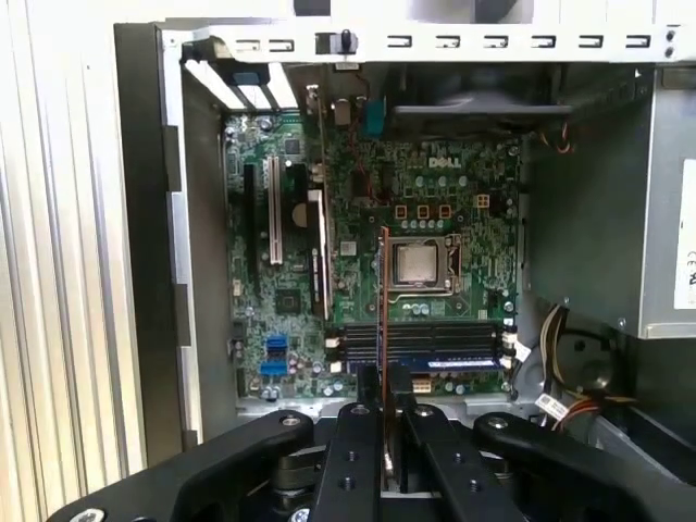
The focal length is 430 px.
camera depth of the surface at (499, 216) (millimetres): 365
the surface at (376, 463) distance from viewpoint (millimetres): 89
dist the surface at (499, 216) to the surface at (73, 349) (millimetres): 393
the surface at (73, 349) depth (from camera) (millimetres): 381
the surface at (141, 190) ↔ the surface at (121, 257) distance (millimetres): 197
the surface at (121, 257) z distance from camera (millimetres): 371
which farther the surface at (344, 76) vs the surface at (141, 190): surface at (344, 76)
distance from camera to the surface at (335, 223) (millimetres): 364
